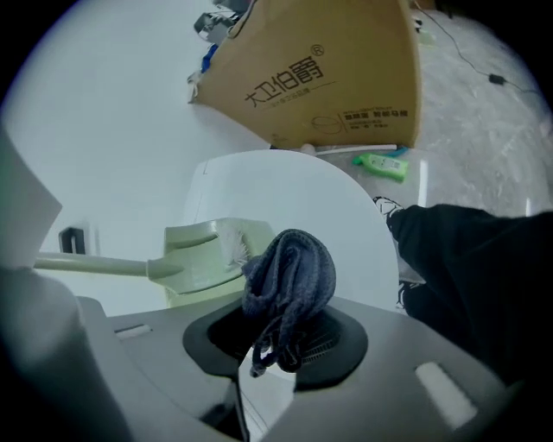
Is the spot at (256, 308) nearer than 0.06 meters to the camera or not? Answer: no
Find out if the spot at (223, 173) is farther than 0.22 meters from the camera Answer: yes
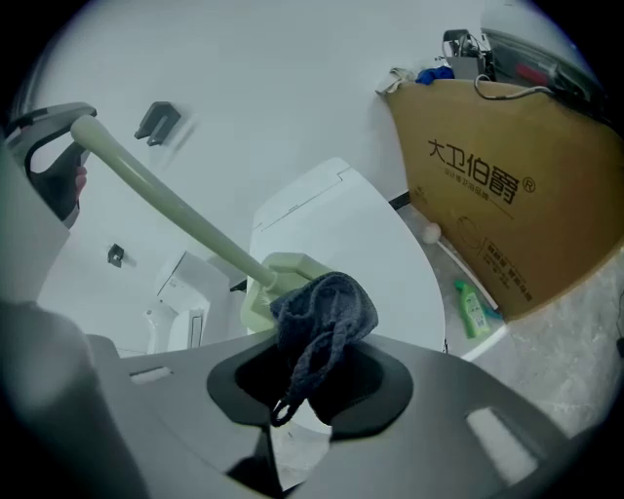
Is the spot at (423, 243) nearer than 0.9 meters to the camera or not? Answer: yes
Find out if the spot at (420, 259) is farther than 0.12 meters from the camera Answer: yes
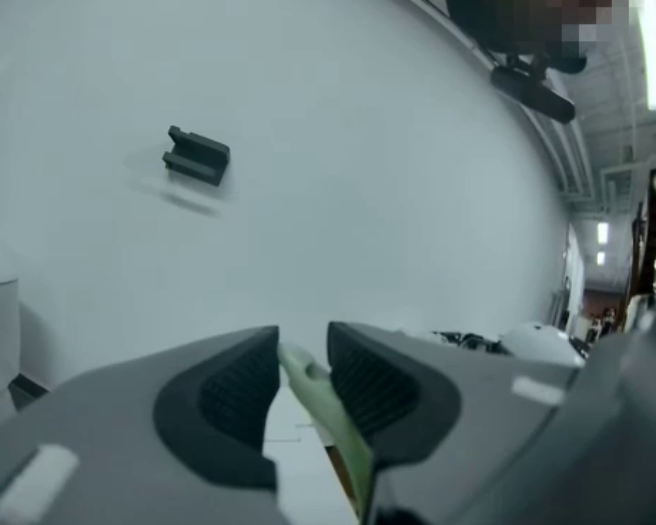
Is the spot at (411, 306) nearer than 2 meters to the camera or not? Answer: yes
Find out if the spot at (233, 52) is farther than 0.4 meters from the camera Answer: yes
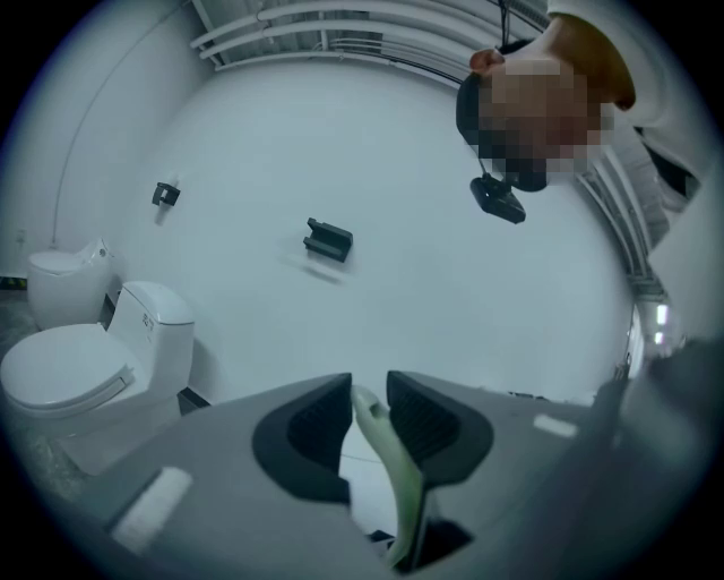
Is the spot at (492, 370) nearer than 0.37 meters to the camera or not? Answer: no
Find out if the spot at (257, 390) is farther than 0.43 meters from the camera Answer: yes
